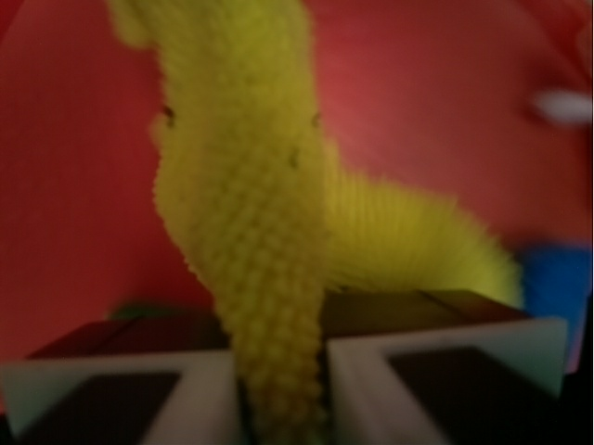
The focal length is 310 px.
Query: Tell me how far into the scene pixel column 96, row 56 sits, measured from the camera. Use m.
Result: About 0.081 meters.
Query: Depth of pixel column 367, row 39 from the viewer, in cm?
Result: I'd estimate 8.2 centimeters.
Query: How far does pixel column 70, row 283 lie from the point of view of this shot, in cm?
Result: Estimated at 9.2 centimeters.
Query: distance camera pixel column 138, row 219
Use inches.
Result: Close to 3.5 inches.
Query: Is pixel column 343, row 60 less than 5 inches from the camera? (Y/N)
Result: Y.
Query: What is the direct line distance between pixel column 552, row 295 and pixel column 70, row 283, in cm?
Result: They're about 14.1 centimeters apart.
